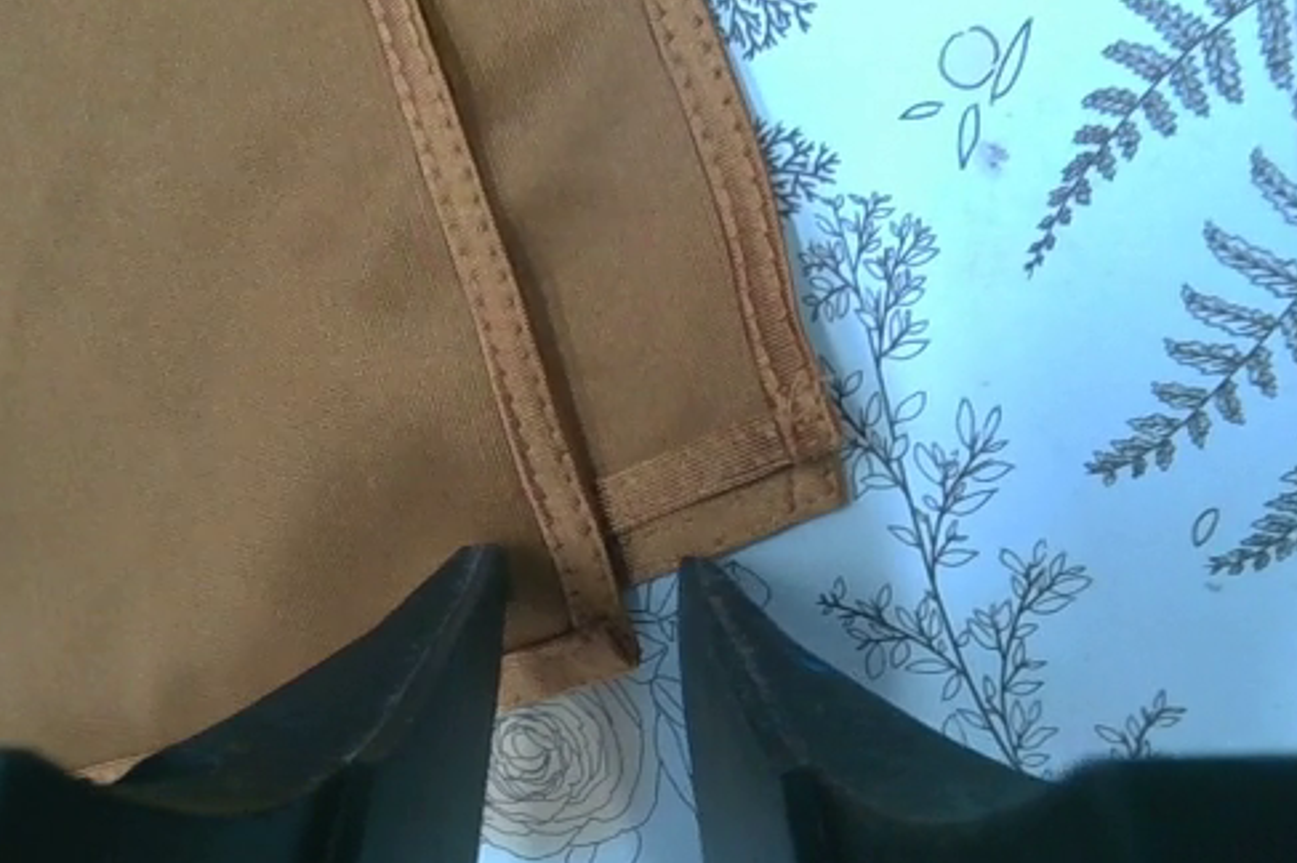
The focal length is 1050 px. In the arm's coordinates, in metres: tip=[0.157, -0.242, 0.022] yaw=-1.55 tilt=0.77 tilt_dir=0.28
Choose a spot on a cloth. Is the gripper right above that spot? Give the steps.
Cloth: pixel (272, 225)
Going straight down, the gripper lands at: (588, 574)
Error right in the picture ~ -0.050 m
Error up in the picture ~ 0.050 m
Picture right, in the arm's axes = (cos(yaw), sin(yaw)) = (cos(-1.55), sin(-1.55)) = (0.021, -1.000)
Picture up, in the arm's axes = (-sin(yaw), cos(yaw)) = (1.000, 0.021)
Move = error right * picture right + error up * picture up = -0.050 * (0.021, -1.000) + 0.050 * (1.000, 0.021) = (0.049, 0.051) m
Target = tip + move = (0.157, -0.242) + (0.049, 0.051) = (0.206, -0.191) m
Length of the move = sqrt(0.049**2 + 0.051**2) = 0.071 m
Lined up (within 0.02 m)? 0.071 >= 0.02, so no
